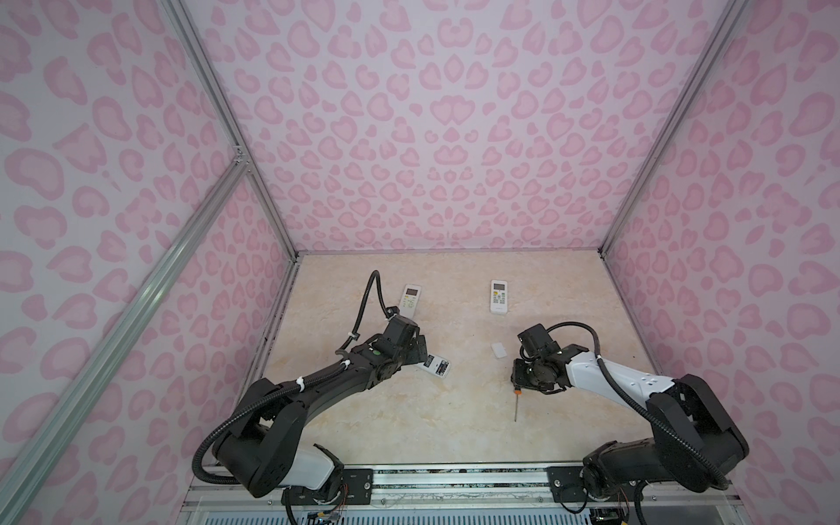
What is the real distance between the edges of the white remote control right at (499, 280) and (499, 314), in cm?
12.5
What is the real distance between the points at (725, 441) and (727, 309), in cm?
47.1
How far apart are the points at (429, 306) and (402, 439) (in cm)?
40.7
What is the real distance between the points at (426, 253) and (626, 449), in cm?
83.2
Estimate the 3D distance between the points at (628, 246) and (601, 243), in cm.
11.9
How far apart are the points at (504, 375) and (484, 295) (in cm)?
28.2
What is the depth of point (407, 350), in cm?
80.8
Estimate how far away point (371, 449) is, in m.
0.805
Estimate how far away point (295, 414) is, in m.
0.436
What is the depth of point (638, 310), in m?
1.094
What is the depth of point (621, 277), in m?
1.194
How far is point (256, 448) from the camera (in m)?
0.433
